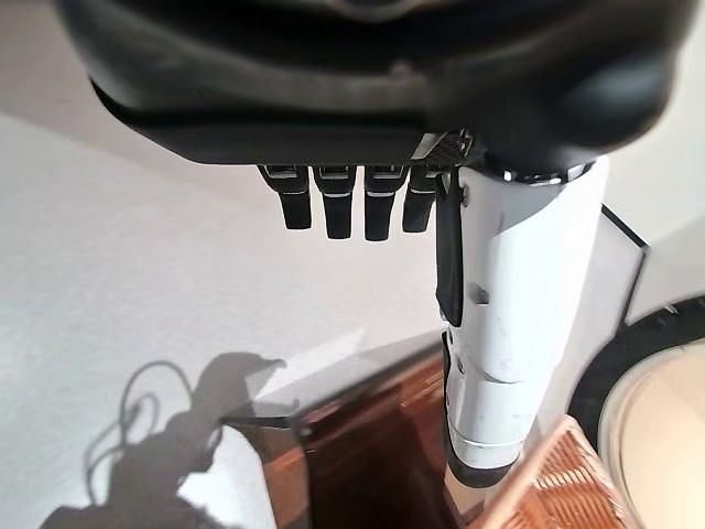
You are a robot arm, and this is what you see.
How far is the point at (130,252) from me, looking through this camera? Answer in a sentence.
Measured from the camera, the point at (130,252) is 640 mm away.
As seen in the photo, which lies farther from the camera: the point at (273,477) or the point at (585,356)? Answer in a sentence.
For the point at (273,477) versus the point at (585,356), the deeper object is the point at (585,356).
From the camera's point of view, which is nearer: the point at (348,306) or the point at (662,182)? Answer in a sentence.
The point at (348,306) and the point at (662,182) differ in depth, and the closer of them is the point at (348,306).
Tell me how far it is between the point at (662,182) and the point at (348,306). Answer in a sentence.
The direct distance between the point at (662,182) and the point at (348,306) works out to 1371 mm.
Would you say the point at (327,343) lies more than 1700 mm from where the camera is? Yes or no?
No.
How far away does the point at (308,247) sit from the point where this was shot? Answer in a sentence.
The camera sees the point at (308,247) at a depth of 815 mm.
